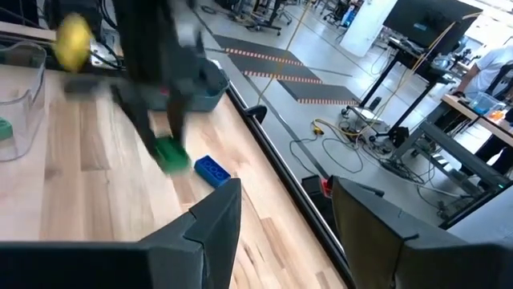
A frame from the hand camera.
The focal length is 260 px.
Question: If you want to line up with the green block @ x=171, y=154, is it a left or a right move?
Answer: left

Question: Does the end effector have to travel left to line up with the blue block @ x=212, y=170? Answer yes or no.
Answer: Yes

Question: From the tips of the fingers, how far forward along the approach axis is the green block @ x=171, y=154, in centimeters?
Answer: 20.4

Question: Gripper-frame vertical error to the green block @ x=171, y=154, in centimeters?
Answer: 6.8 down

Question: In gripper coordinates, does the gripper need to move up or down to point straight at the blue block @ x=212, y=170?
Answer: down

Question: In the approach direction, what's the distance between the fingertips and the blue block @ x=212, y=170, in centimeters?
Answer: 33.8

